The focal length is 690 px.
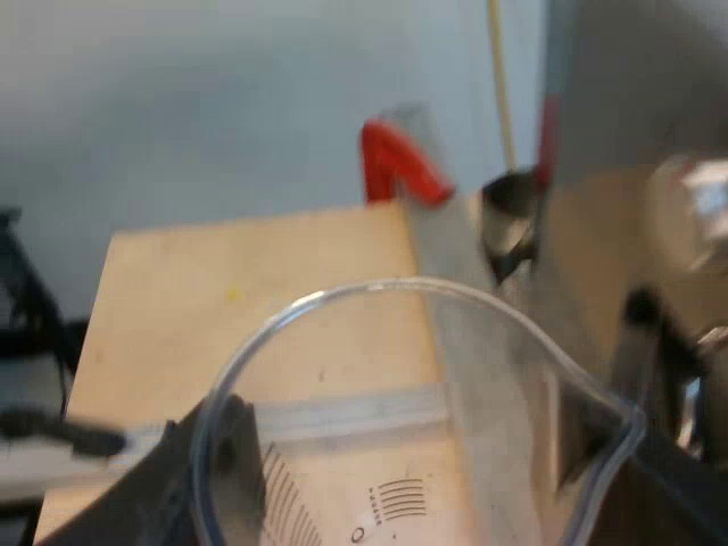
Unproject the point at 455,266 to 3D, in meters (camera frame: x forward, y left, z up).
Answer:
(0.539, -0.065, 0.019)

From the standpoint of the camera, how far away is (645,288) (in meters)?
0.27

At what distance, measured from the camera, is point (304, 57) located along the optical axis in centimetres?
105.8

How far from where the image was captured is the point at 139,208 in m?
1.22

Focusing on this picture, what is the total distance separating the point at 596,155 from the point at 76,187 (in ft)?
3.49

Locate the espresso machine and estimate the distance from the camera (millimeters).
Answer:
[613, 124], 279 millimeters

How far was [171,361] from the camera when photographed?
0.56m

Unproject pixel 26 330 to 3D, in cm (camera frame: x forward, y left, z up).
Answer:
(96.8, 48.2, -5.6)

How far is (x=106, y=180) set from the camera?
3.841 ft

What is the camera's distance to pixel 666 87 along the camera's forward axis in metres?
0.23

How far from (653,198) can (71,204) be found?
1.14 metres

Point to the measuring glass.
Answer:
[454, 398]

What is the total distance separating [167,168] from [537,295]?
887 millimetres

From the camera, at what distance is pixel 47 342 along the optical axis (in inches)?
38.89

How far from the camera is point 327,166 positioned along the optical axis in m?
1.20

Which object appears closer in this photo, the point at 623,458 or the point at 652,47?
the point at 623,458

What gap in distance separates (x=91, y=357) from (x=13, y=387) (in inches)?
23.50

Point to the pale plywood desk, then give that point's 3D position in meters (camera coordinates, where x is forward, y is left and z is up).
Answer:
(249, 283), at (0.617, 0.110, 0.006)

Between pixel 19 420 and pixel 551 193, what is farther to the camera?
pixel 19 420

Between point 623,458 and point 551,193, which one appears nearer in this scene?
point 623,458
